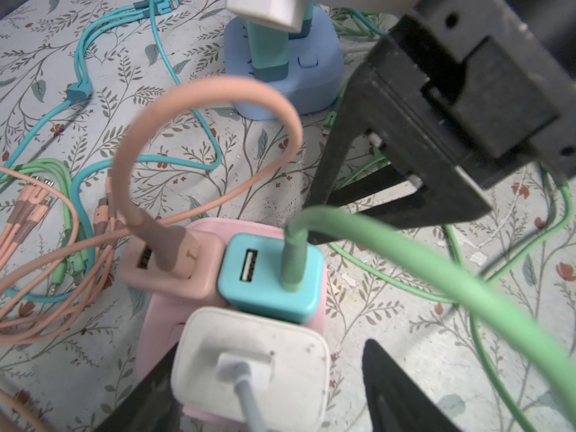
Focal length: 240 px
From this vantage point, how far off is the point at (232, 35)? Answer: Measured from the camera, the point at (232, 35) is 21.1 centimetres away.
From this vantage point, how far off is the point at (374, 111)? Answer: Measured from the camera, the point at (374, 111) is 9.0 centimetres away.
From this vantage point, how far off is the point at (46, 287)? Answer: Measured from the camera, the point at (46, 287) is 16.5 centimetres away.
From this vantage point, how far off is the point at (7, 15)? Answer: Measured from the camera, the point at (7, 15) is 27.2 centimetres away.
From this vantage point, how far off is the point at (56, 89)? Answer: Measured from the camera, the point at (56, 89) is 23.2 centimetres away.
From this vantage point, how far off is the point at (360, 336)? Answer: Measured from the camera, the point at (360, 336) is 15.6 centimetres away.
